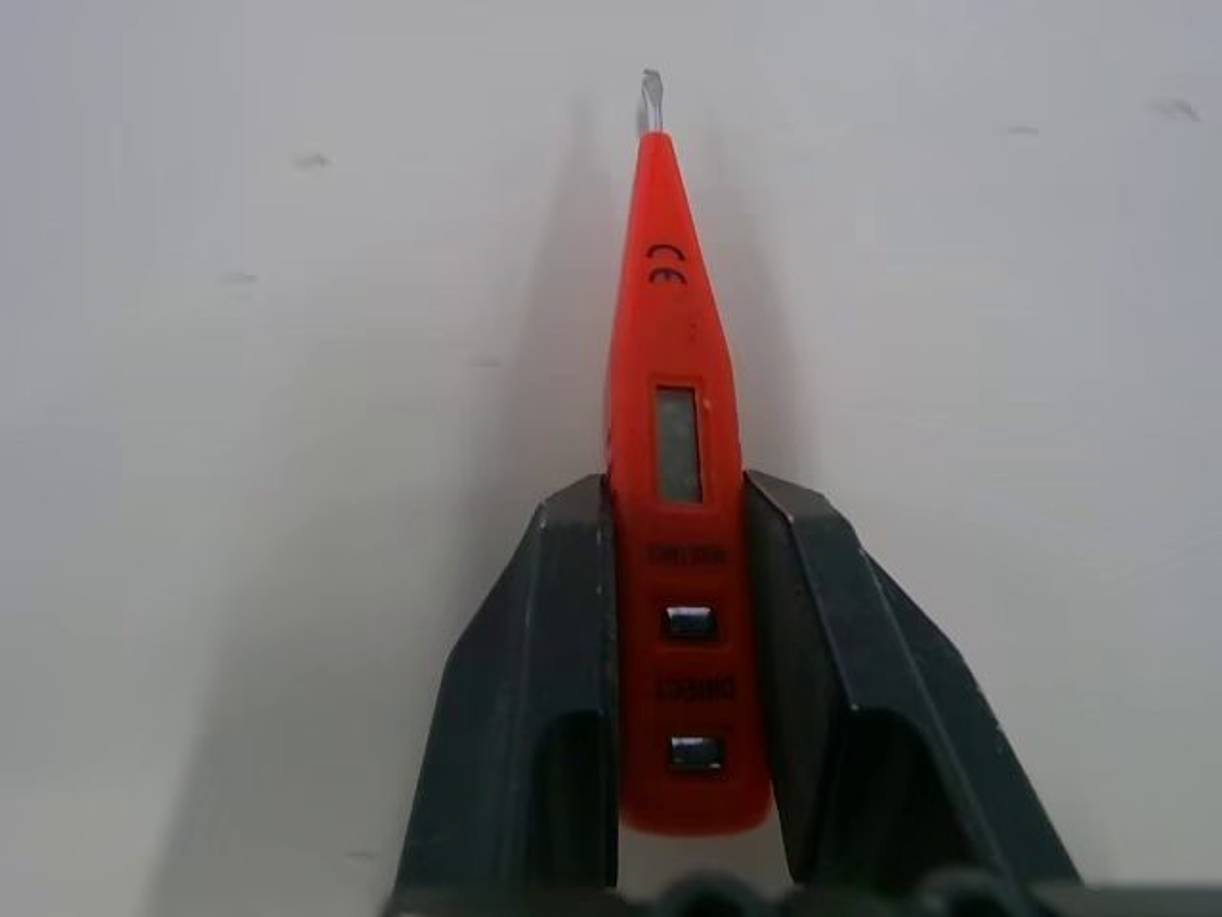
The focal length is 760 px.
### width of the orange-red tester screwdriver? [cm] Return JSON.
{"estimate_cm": 1.5}

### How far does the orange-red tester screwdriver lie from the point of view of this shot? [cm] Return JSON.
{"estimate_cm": 8.8}

